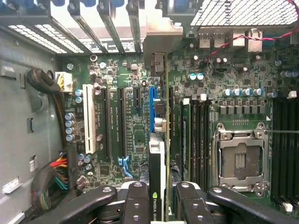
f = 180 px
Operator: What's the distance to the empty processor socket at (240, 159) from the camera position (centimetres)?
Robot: 24.6 centimetres.
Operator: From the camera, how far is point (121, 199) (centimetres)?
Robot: 9.7 centimetres.
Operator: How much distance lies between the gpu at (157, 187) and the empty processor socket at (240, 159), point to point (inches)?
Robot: 6.6 inches.
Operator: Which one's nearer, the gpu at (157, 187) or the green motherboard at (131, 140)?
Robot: The gpu.
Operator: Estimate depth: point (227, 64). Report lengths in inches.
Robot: 9.4 inches.
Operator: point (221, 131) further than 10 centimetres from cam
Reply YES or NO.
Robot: YES.
